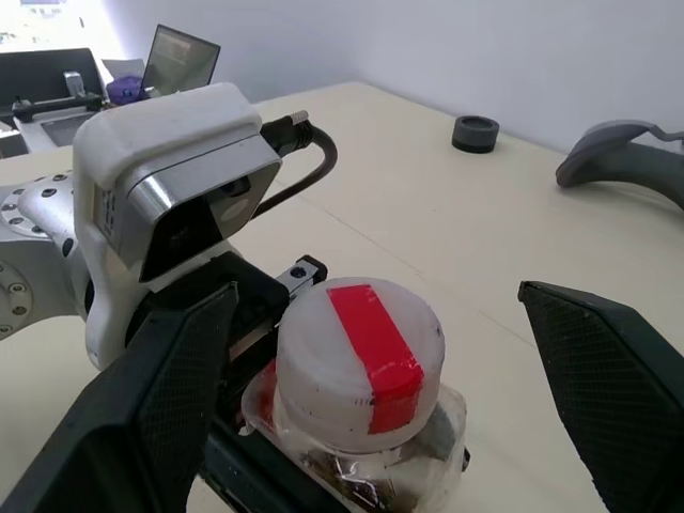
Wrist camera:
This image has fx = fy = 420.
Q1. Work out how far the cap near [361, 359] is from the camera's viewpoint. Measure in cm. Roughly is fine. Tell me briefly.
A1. Roughly 10cm.

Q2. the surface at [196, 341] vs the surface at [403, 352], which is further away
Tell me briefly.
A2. The surface at [403, 352] is the farther one.

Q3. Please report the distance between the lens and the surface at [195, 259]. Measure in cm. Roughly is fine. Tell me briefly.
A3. Roughly 15cm.

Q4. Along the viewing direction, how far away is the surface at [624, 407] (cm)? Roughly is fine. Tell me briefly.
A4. Maybe 7cm.

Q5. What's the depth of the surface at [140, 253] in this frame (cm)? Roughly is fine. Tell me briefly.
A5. That's 11cm.

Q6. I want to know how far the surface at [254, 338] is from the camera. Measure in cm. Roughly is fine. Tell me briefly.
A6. Its depth is about 14cm.

